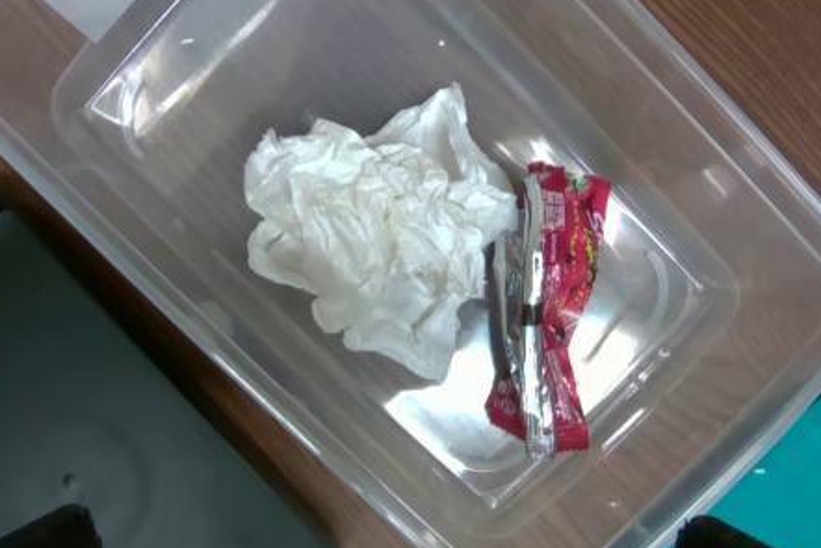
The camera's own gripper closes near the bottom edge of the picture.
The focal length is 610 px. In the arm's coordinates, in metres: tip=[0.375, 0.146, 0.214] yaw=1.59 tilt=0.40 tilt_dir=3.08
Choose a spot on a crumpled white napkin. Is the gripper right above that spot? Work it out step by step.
Crumpled white napkin: at (379, 233)
Where the gripper would land: (374, 367)
Error right in the image ≈ 0.001 m
Error up in the image ≈ 0.065 m
Image right, in the arm's axes = (cos(yaw), sin(yaw)) = (cos(1.59), sin(1.59)) = (-0.019, 1.000)
Image up, in the arm's axes = (-sin(yaw), cos(yaw)) = (-1.000, -0.019)
Move = error right · image right + error up · image up = 0.001 · (-0.019, 1.000) + 0.065 · (-1.000, -0.019) = (-0.065, 0.000) m
Goal = tip + move = (0.375, 0.146) + (-0.065, 0.000) = (0.310, 0.146) m
Length of the move = √((-0.065)² + 0.000²) = 0.065 m
Lined up (within 0.02 m)? 0.065 ≥ 0.02, so no
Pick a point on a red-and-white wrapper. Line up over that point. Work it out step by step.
Red-and-white wrapper: at (548, 309)
Where the gripper would land: (374, 367)
Error right in the image ≈ 0.079 m
Error up in the image ≈ 0.032 m
Image right, in the arm's axes = (cos(yaw), sin(yaw)) = (cos(1.59), sin(1.59)) = (-0.019, 1.000)
Image up, in the arm's axes = (-sin(yaw), cos(yaw)) = (-1.000, -0.019)
Move = error right · image right + error up · image up = 0.079 · (-0.019, 1.000) + 0.032 · (-1.000, -0.019) = (-0.034, 0.078) m
Goal = tip + move = (0.375, 0.146) + (-0.034, 0.078) = (0.341, 0.224) m
Length of the move = √((-0.034)² + 0.078²) = 0.085 m
Lined up before the move (within 0.02 m)? 0.085 ≥ 0.02, so no
